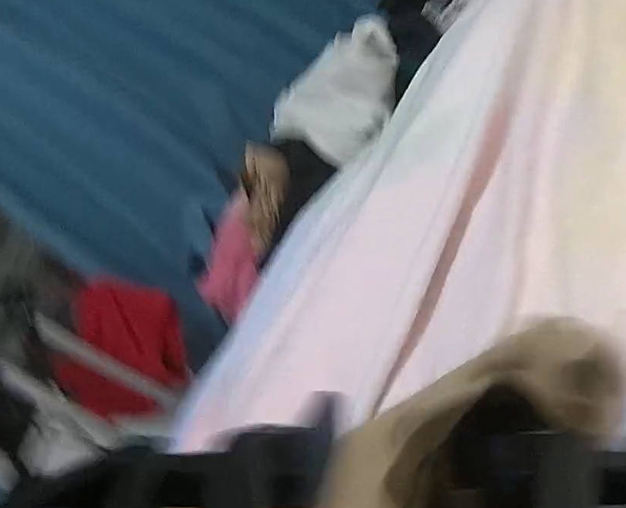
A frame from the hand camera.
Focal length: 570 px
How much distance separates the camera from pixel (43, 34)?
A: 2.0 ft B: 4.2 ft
B
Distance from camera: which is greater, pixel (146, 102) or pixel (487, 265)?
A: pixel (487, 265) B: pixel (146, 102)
B
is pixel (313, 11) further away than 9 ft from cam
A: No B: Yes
A
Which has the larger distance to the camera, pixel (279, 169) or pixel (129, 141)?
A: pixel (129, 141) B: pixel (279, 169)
A
